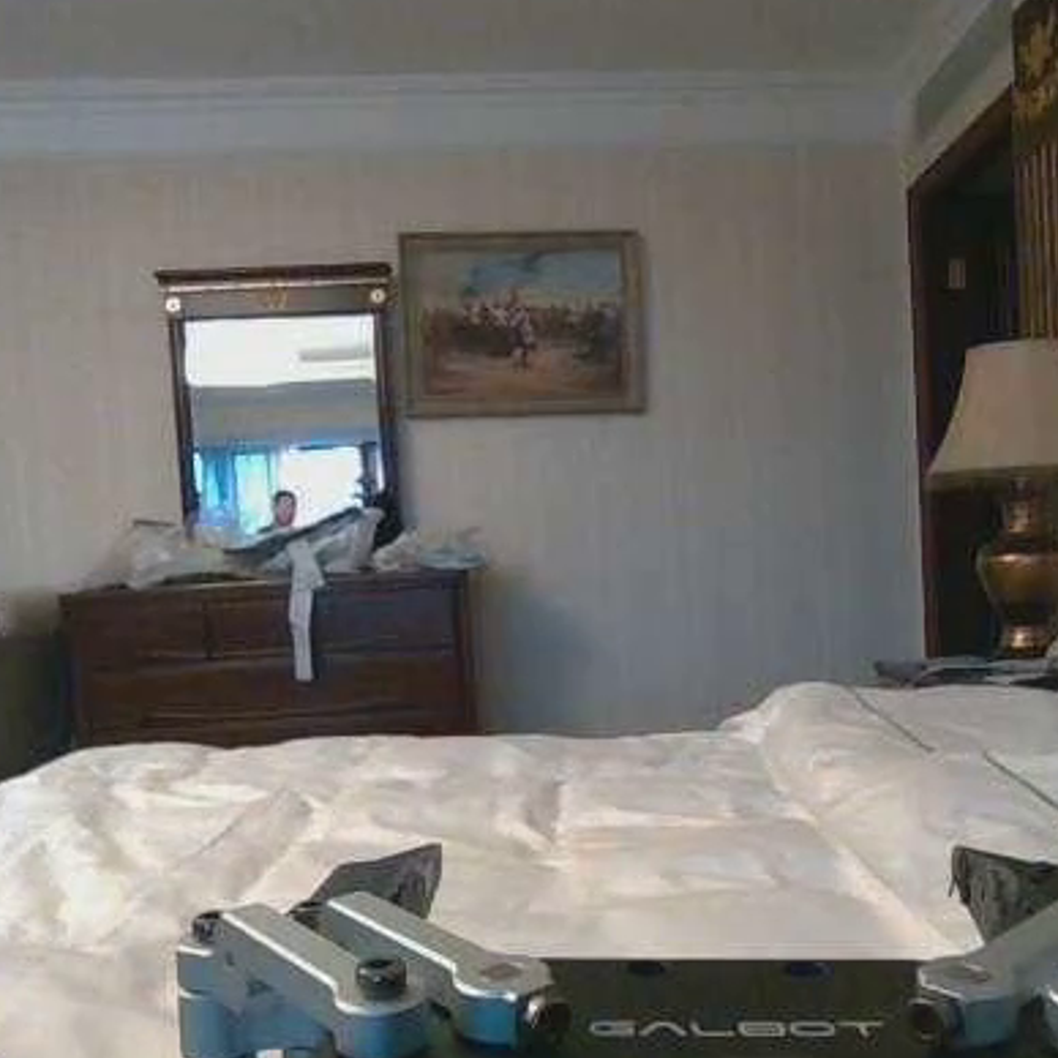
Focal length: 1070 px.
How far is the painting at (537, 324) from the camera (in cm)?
360.6
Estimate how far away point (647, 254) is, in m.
3.659
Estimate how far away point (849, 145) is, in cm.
371.0
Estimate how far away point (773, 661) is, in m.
3.782
